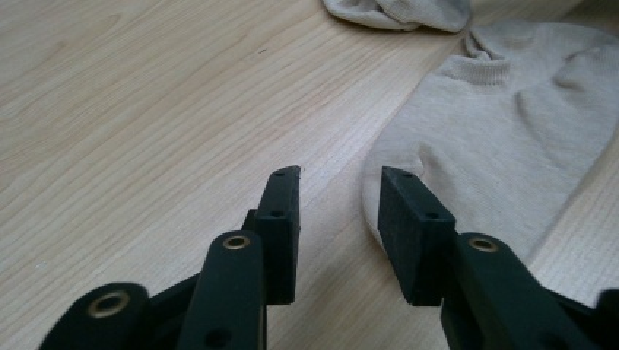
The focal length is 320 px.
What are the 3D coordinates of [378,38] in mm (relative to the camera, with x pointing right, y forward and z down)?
(44, 199, -86)

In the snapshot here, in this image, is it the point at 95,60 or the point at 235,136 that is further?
the point at 95,60

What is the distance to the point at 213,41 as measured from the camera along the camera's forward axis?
0.211 m

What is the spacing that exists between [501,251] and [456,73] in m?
0.132

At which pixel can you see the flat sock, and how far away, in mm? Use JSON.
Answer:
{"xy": [504, 153], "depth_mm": 149}

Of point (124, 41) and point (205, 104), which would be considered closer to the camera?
point (205, 104)

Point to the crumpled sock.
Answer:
[402,12]

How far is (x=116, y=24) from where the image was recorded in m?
0.229

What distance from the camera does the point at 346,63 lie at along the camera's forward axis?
191mm

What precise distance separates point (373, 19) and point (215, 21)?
0.109 m

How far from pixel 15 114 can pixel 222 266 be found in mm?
213

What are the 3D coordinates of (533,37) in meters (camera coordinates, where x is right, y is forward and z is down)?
(0.126, 0.177, -0.078)

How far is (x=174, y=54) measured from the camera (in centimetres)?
20.7

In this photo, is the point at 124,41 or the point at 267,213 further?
the point at 124,41

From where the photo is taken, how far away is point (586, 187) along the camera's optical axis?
14.2 centimetres

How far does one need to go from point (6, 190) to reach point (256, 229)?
6.73 inches

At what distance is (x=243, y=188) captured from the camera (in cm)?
15.5

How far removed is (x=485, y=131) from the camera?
0.157 metres

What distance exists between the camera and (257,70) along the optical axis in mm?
194
